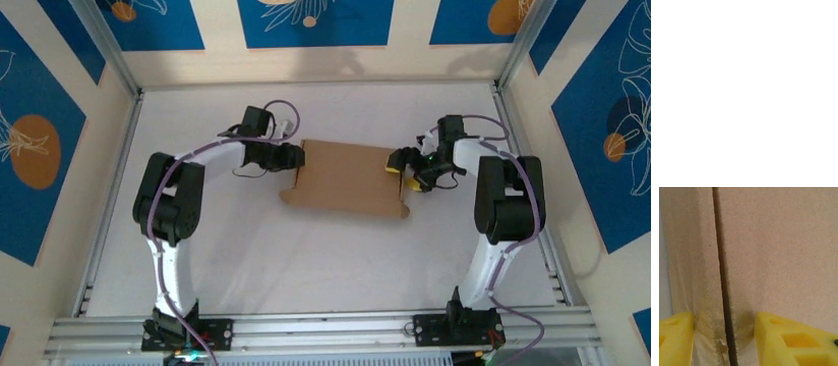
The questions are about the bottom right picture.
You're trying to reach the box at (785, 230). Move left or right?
Hmm, right.
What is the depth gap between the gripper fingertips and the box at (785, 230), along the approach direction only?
3cm along the approach axis.
